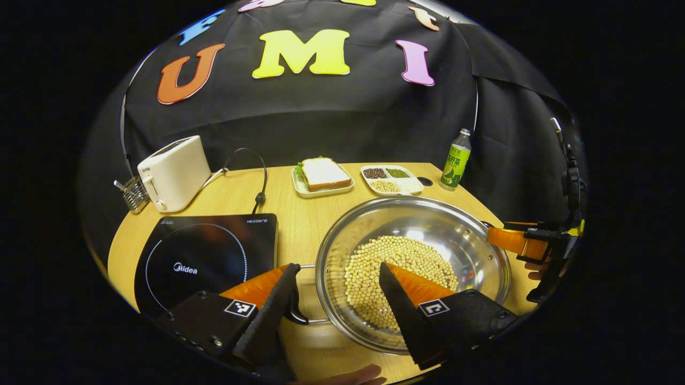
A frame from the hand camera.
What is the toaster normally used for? It is used for browning slices of bread.
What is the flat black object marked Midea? An induction cooktop
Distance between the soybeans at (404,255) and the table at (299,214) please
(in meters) Approximately 0.205 m.
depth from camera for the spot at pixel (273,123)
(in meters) Roughly 0.475 m from the viewpoint.
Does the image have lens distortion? Yes, it has a strong fisheye look with a dark border around the round view.
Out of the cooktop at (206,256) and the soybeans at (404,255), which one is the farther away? It would be the soybeans.
